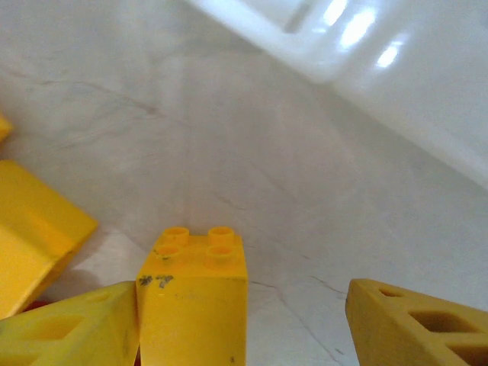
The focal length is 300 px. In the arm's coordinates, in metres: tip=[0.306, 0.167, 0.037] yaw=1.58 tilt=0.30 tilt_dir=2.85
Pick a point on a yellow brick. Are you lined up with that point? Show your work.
Yellow brick: at (194, 298)
Where the gripper would land: (245, 297)
Offset right in the image: about -0.015 m
Offset up in the image: about 0.004 m
Image right, in the arm's axes = (cos(yaw), sin(yaw)) = (cos(1.58), sin(1.58)) = (-0.009, 1.000)
Image up, in the arm's axes = (-sin(yaw), cos(yaw)) = (-1.000, -0.009)
Move = offset right * image right + offset up * image up = -0.015 * (-0.009, 1.000) + 0.004 * (-1.000, -0.009) = (-0.004, -0.015) m
Goal = tip + move = (0.306, 0.167) + (-0.004, -0.015) = (0.302, 0.152) m
Length of the move = sqrt((-0.004)^2 + (-0.015)^2) = 0.016 m
Lined up (within 0.02 m)? 0.016 < 0.02, so yes
